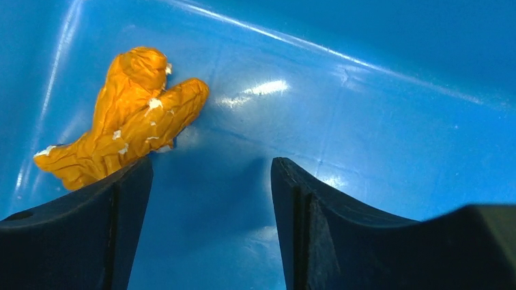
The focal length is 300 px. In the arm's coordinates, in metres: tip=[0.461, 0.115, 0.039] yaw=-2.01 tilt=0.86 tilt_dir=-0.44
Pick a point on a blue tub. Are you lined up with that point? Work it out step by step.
Blue tub: pixel (352, 54)
Where the gripper would land, going straight down: (211, 158)
Error right in the picture ≈ 0.082 m
Error up in the picture ≈ 0.059 m
Picture right, in the arm's axes = (cos(yaw), sin(yaw)) = (cos(-2.01), sin(-2.01)) = (-0.425, -0.905)
Picture up, in the arm's axes = (-sin(yaw), cos(yaw)) = (0.905, -0.425)
Move = error right × picture right + error up × picture up = 0.082 × (-0.425, -0.905) + 0.059 × (0.905, -0.425) = (0.019, -0.099) m
New position = tip + move = (0.461, 0.115) + (0.019, -0.099) = (0.480, 0.016) m
Length of the move = √(0.019² + (-0.099)²) = 0.101 m
Lined up (within 0.02 m)? 0.101 ≥ 0.02, so no
